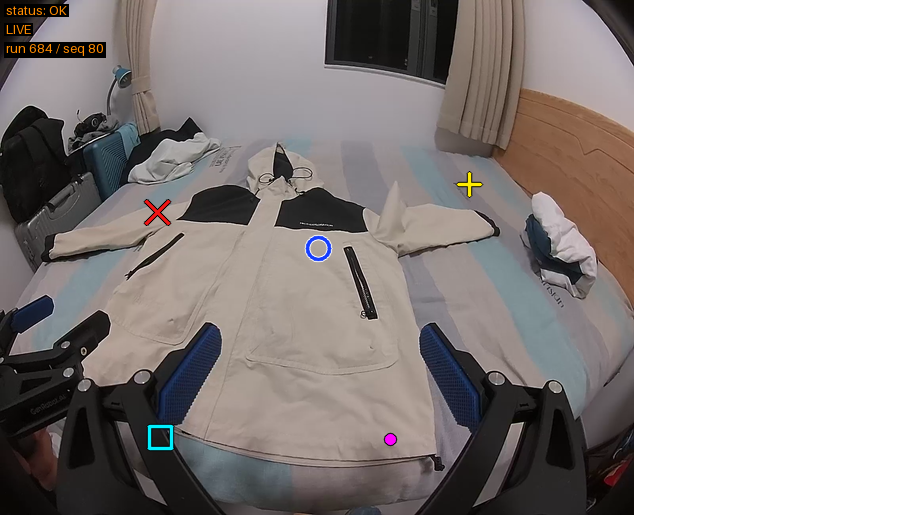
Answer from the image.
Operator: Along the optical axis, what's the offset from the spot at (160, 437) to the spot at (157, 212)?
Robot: 52.4 centimetres
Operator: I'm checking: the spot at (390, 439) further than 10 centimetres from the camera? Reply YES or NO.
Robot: YES
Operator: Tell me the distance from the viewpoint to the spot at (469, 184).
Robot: 90.9 centimetres
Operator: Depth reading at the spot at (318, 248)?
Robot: 48.2 centimetres
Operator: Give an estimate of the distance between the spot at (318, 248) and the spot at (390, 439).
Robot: 36.2 centimetres
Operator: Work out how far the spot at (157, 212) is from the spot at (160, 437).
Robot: 69.5 centimetres
